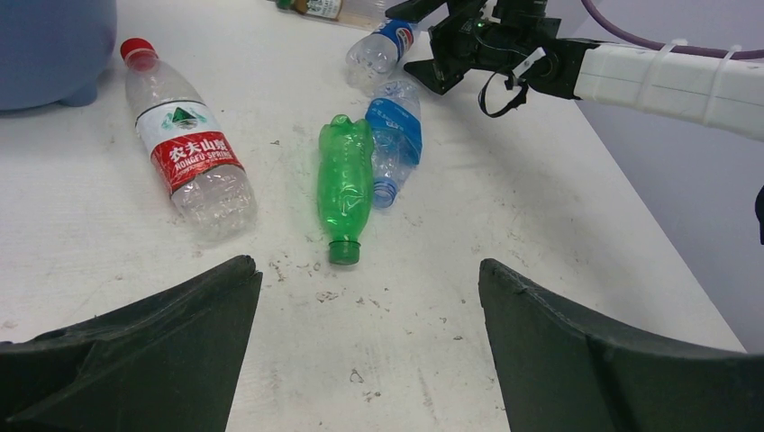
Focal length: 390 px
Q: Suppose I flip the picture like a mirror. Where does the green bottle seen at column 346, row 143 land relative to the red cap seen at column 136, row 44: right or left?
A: Left
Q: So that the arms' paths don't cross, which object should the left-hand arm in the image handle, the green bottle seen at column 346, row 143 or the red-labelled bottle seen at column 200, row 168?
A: The red-labelled bottle
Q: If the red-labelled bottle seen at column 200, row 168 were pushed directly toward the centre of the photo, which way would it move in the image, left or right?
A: Right
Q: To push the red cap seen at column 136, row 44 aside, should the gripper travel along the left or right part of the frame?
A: Left
